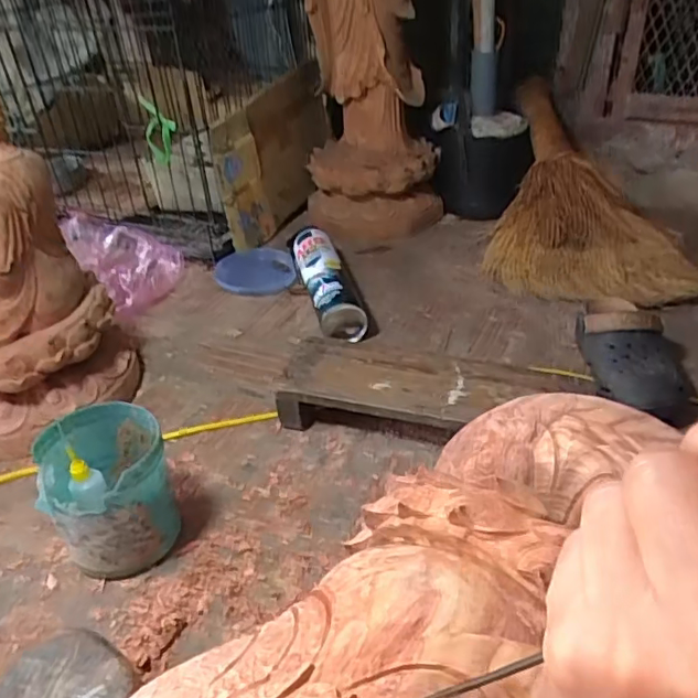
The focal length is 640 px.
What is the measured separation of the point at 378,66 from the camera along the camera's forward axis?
0.93 m

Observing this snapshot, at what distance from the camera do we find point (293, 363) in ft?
2.39

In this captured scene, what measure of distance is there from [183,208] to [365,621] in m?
0.85

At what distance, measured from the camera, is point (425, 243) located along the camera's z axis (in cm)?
105.8

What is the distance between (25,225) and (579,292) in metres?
0.69

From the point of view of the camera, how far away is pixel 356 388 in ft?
2.24

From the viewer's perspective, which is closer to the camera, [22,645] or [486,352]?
[22,645]

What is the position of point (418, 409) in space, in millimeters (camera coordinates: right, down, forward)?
(73, 64, 665)

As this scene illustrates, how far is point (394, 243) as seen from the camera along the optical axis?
1.08 m

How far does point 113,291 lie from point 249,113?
13.02 inches

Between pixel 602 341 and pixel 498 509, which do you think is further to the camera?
pixel 602 341

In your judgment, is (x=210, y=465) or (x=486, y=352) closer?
(x=210, y=465)

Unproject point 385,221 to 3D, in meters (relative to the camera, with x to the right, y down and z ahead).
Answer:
(0.061, -0.216, 1.082)

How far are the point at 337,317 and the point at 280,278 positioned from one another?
8.93 inches

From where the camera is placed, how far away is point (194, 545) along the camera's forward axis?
1.972 ft

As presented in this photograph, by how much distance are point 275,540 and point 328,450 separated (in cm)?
13.1

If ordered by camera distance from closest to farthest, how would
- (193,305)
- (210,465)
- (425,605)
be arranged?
(425,605)
(210,465)
(193,305)

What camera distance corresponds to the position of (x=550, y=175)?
995 millimetres

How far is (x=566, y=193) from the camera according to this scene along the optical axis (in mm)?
970

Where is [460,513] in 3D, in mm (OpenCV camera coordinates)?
(54, 79, 305)

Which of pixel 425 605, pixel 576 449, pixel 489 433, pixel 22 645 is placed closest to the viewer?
pixel 425 605

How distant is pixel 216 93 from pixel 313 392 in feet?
2.27

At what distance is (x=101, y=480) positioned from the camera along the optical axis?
59.9 centimetres
